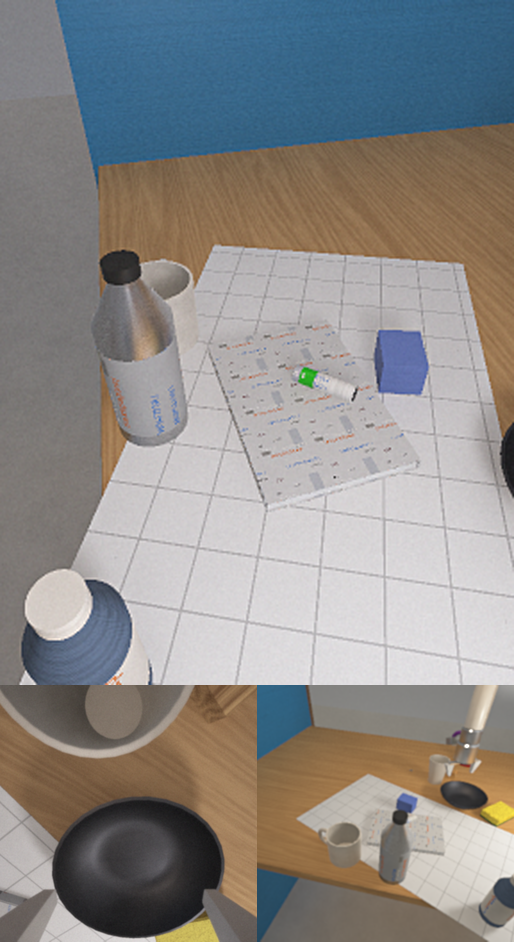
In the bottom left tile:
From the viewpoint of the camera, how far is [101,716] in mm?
143

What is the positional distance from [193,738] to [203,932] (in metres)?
0.22

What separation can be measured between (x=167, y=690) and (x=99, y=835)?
0.14m

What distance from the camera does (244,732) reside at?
15.0 centimetres

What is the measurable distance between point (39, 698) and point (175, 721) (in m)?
0.11

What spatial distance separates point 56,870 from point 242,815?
20.0cm

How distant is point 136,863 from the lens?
0.632ft

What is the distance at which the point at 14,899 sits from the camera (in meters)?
0.21

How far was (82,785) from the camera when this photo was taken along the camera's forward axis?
168 millimetres

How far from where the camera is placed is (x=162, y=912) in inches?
7.64

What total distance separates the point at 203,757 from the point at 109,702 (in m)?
0.10

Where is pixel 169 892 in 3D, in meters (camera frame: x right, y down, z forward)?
(0.050, 0.096, 0.197)

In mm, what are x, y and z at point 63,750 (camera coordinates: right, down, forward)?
(-25, -24, 65)

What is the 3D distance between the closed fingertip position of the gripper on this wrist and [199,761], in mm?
136

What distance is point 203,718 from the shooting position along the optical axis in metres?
0.15

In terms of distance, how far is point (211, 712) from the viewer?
130mm

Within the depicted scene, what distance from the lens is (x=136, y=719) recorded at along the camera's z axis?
144 mm

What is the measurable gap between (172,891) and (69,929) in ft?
0.52

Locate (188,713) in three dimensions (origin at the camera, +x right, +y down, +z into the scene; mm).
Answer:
(54, -89, 145)
